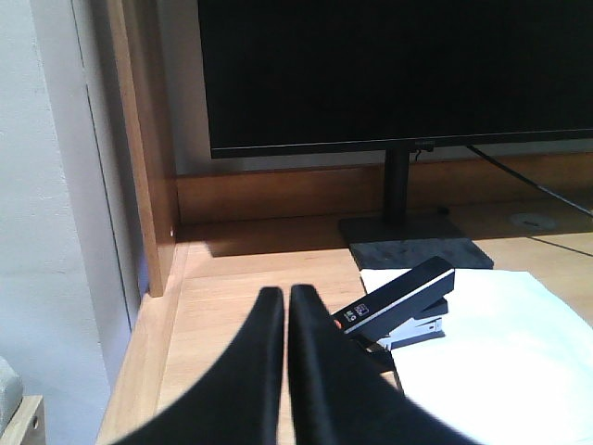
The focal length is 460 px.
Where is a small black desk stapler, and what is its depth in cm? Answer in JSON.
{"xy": [400, 314], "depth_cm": 42.6}
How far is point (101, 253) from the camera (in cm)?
59.3
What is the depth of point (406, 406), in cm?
6.7
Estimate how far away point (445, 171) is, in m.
0.779
